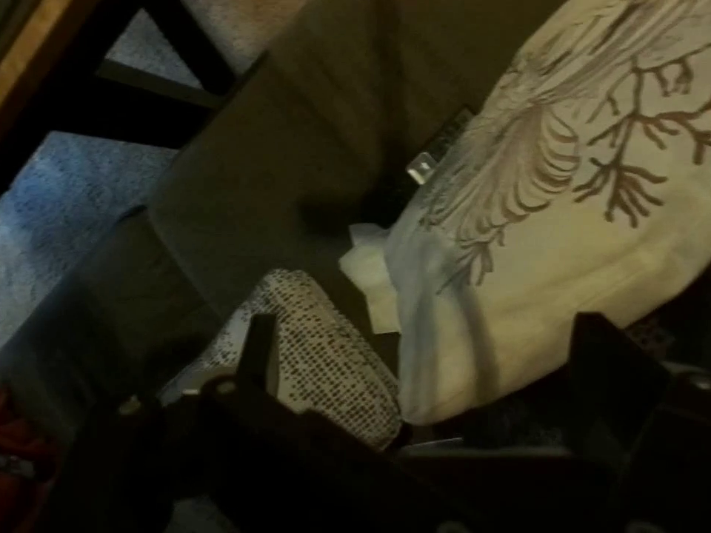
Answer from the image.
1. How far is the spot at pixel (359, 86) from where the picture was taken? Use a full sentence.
From the viewpoint of this photo, the spot at pixel (359, 86) is 0.750 metres away.
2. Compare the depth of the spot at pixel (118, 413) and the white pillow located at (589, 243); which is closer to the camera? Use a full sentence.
Of the two, the spot at pixel (118, 413) and the white pillow located at (589, 243), the one nearest the camera is the spot at pixel (118, 413).
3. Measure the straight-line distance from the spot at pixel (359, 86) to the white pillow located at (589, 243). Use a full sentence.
Between the spot at pixel (359, 86) and the white pillow located at (589, 243), the distance is 0.506 metres.
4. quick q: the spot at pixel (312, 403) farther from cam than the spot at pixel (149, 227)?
nope
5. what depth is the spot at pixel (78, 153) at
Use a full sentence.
The spot at pixel (78, 153) is at a depth of 1.495 metres.
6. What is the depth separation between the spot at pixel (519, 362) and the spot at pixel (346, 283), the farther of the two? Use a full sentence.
Seen from the camera, the spot at pixel (346, 283) lies further off than the spot at pixel (519, 362) by about 0.452 metres.
